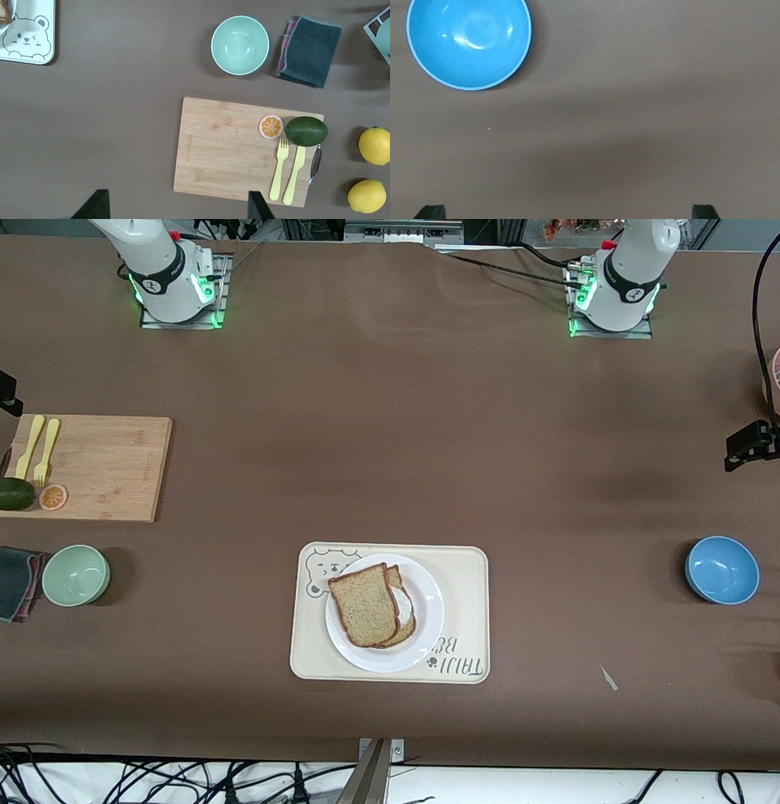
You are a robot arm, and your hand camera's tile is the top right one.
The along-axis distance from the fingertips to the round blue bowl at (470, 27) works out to 33 centimetres.
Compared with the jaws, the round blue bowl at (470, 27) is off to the left.
